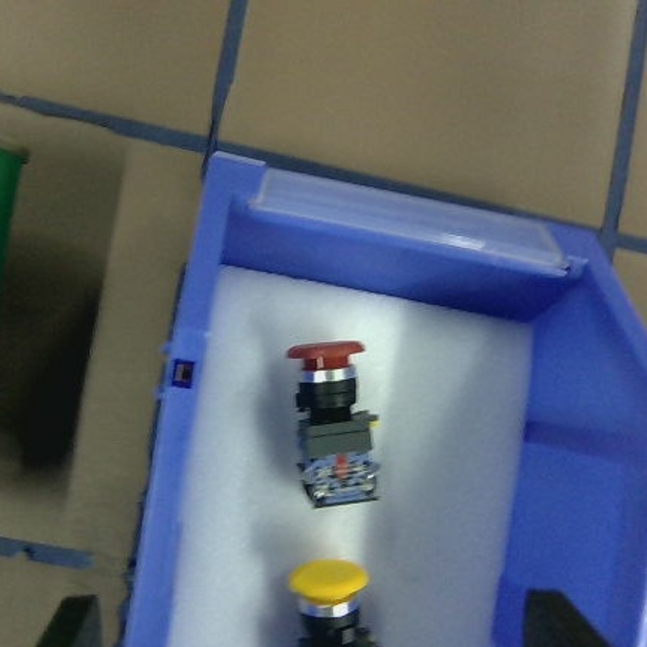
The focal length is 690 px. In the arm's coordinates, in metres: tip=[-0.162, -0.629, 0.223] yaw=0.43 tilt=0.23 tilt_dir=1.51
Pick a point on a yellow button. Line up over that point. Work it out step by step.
Yellow button: pixel (322, 582)
Going straight down, the gripper lands at: (241, 505)
Gap right in the picture: about 0.036 m
Gap up in the picture: about -0.034 m
Picture right, in the arm's axes = (cos(yaw), sin(yaw)) = (cos(0.43), sin(0.43)) = (0.909, 0.417)
Picture up, in the arm's axes = (-sin(yaw), cos(yaw)) = (-0.417, 0.909)
Move = gap right * picture right + gap up * picture up = 0.036 * (0.909, 0.417) + (-0.034) * (-0.417, 0.909) = (0.047, -0.016) m
New position = tip + move = (-0.162, -0.629) + (0.047, -0.016) = (-0.115, -0.645) m
Length of the move = sqrt(0.047^2 + (-0.016)^2) = 0.050 m
Lined up before moving (within 0.02 m)? 0.050 >= 0.02, so no
